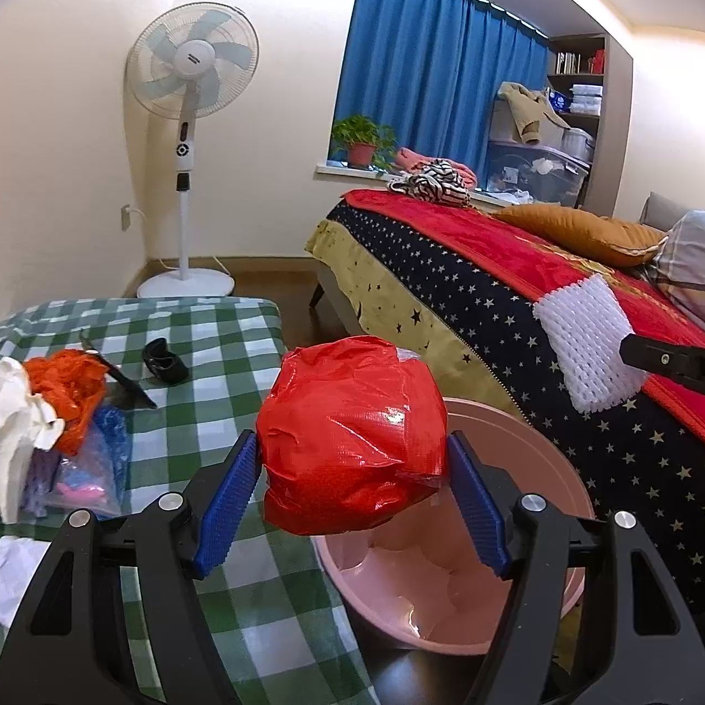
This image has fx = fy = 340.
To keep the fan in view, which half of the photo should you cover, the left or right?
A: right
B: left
A
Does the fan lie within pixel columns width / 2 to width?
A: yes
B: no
B
